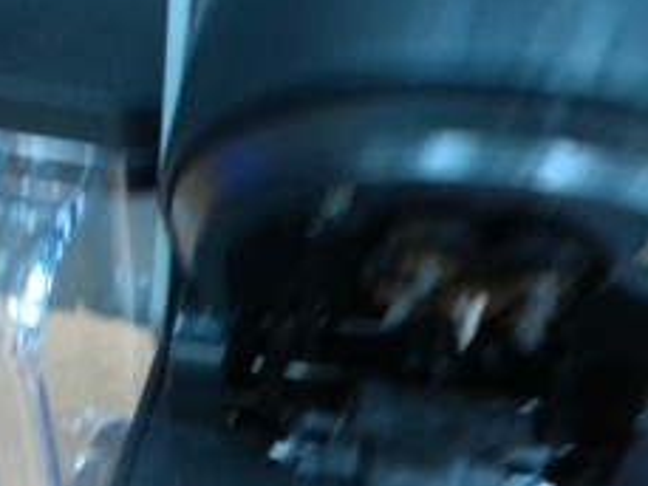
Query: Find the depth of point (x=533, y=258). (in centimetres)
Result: 13.1
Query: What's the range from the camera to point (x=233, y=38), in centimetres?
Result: 11.9
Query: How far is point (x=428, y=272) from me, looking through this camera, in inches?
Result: 5.2
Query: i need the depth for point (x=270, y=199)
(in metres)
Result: 0.115
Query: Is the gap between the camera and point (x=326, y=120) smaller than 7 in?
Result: Yes.
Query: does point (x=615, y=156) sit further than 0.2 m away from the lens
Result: No.
